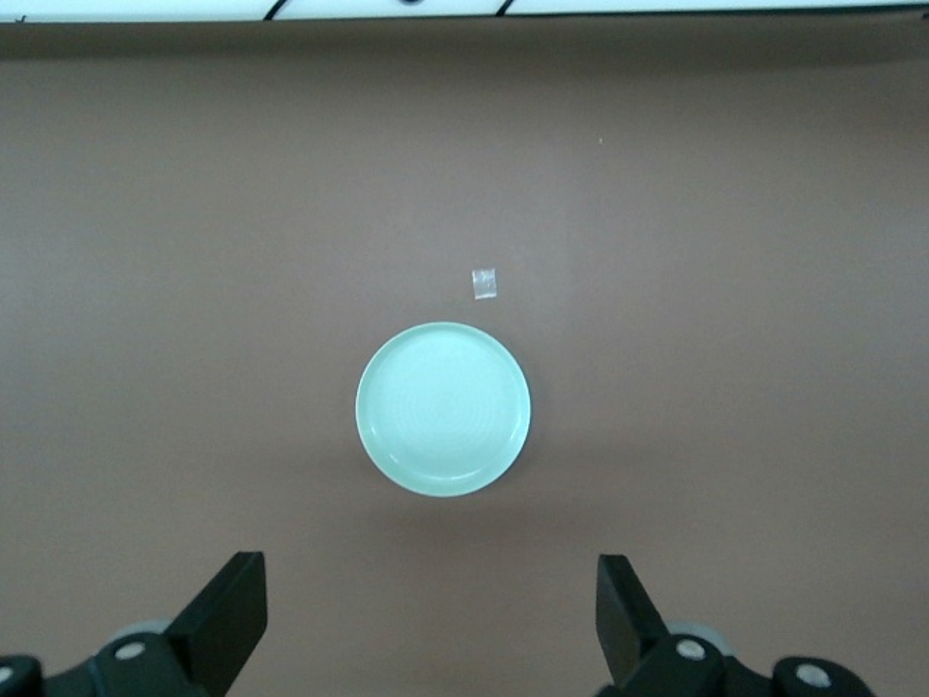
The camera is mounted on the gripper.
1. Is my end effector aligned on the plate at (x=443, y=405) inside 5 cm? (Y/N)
Y.
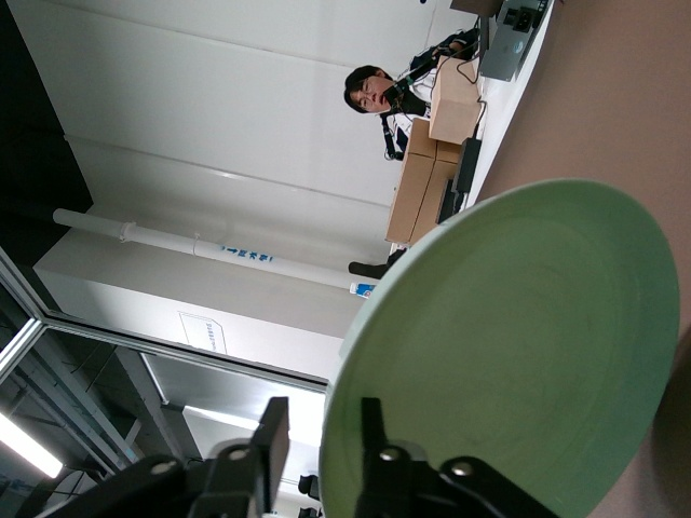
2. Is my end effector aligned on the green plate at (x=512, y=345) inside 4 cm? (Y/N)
N.
